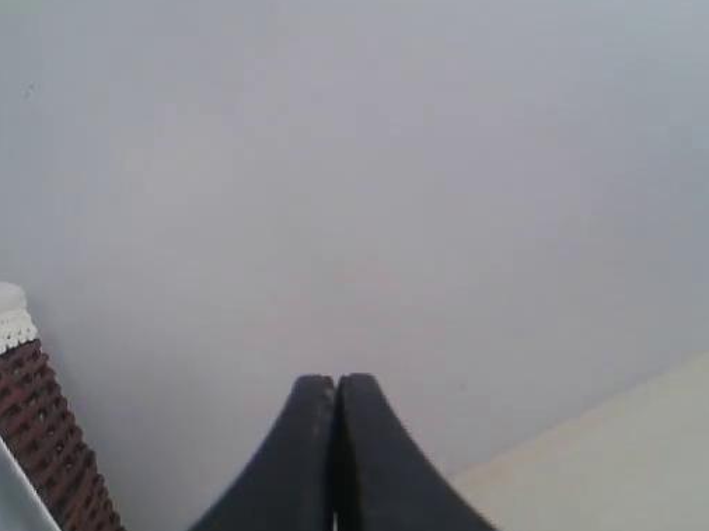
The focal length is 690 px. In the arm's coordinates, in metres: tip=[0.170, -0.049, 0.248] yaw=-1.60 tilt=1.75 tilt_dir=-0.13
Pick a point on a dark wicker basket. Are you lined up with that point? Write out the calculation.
Dark wicker basket: at (17, 390)
Where the gripper would land if it went straight down: below the image
Offset right in the image ≈ -0.247 m
Offset up in the image ≈ 0.350 m
Image right, in the arm's axes = (cos(yaw), sin(yaw)) = (cos(-1.60), sin(-1.60)) = (-0.029, -1.000)
Image up, in the arm's axes = (-sin(yaw), cos(yaw)) = (1.000, -0.029)
Move = offset right × image right + offset up × image up = -0.247 × (-0.029, -1.000) + 0.350 × (1.000, -0.029) = (0.357, 0.237) m
Goal = tip + move = (0.170, -0.049) + (0.357, 0.237) = (0.527, 0.188) m
Distance to move = √(0.357² + 0.237²) = 0.429 m
Lined up (within 0.02 m)? 0.429 ≥ 0.02, so no
